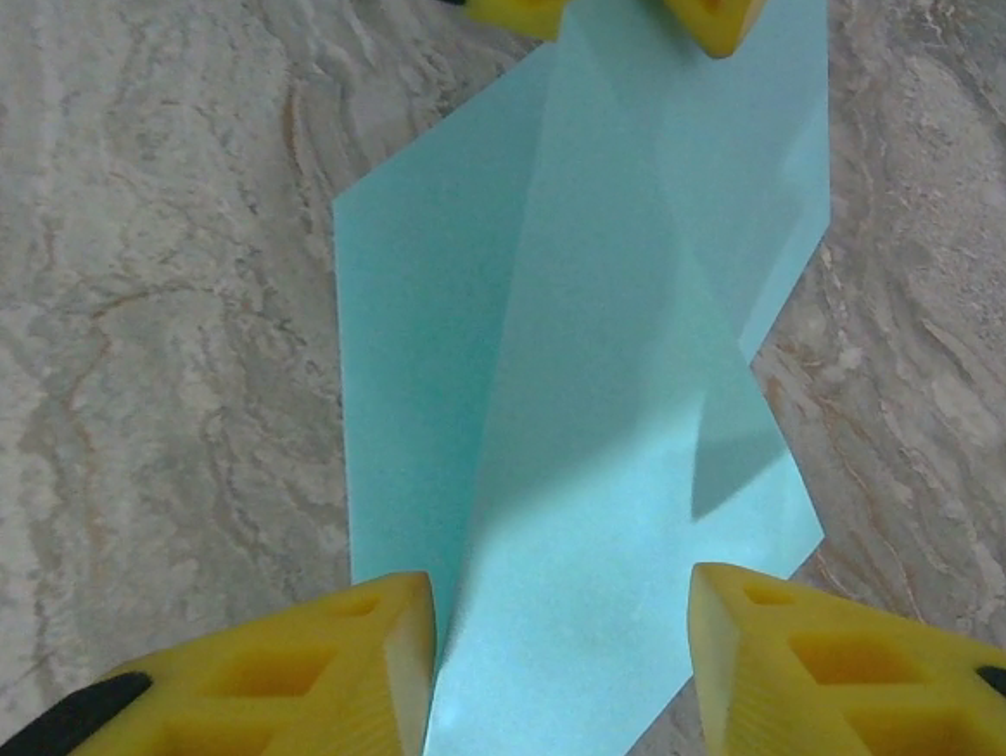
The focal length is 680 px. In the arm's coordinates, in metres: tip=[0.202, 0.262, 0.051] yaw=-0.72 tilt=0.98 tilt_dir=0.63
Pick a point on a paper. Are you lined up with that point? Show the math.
Paper: at (562, 435)
Where the gripper would land if it went straight down: (546, 608)
Gap right in the image ≈ -0.001 m
Gap up in the image ≈ 0.021 m
Image right, in the arm's axes = (cos(yaw), sin(yaw)) = (cos(-0.72), sin(-0.72)) = (0.752, -0.659)
Image up, in the arm's axes = (-sin(yaw), cos(yaw)) = (0.659, 0.752)
Move = gap right * image right + gap up * image up = -0.001 * (0.752, -0.659) + 0.021 * (0.659, 0.752) = (0.013, 0.016) m
Goal = tip + move = (0.202, 0.262) + (0.013, 0.016) = (0.215, 0.278) m
Distance to move = sqrt(0.013^2 + 0.016^2) = 0.021 m
Lined up (within 0.02 m)? 0.021 >= 0.02, so no
